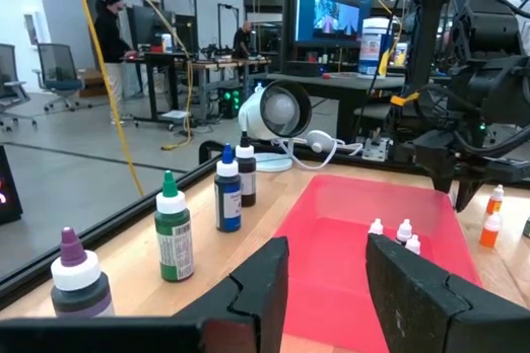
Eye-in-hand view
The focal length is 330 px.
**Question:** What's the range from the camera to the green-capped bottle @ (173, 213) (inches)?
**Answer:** About 12.6 in.

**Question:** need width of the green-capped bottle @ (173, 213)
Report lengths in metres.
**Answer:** About 0.032 m.

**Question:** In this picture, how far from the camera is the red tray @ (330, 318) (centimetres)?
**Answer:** About 26.0 cm.

